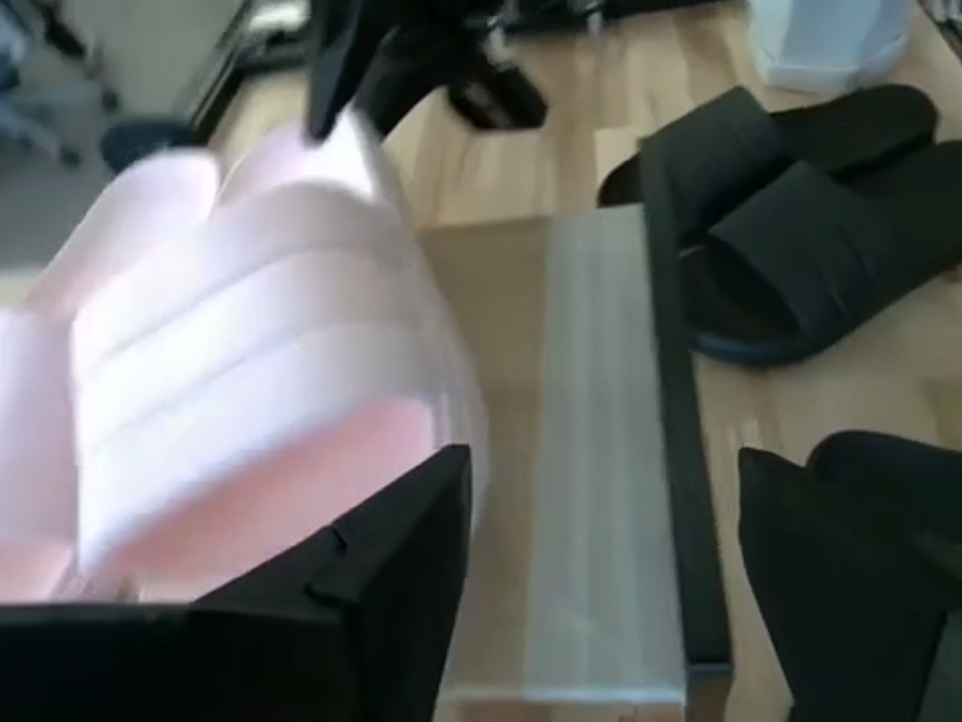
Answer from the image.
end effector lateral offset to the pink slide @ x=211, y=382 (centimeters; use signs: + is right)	-11.5
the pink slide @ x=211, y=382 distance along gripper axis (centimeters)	8.5
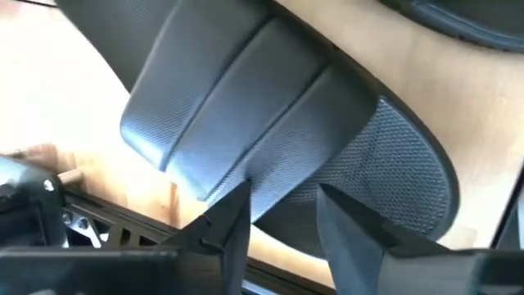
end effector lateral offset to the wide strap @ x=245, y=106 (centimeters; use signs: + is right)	-1.8
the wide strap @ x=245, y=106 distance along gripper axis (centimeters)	1.3
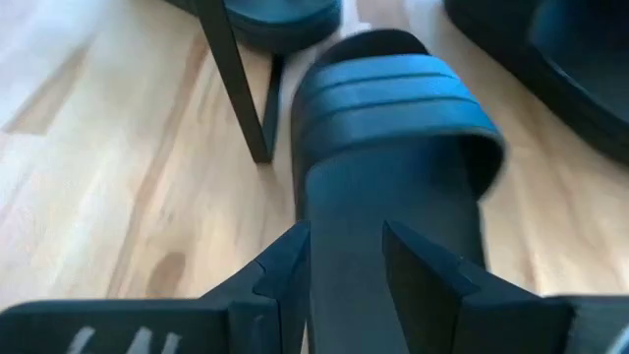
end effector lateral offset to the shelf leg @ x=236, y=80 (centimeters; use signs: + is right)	-4.6
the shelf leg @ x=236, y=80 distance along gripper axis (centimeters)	4.8
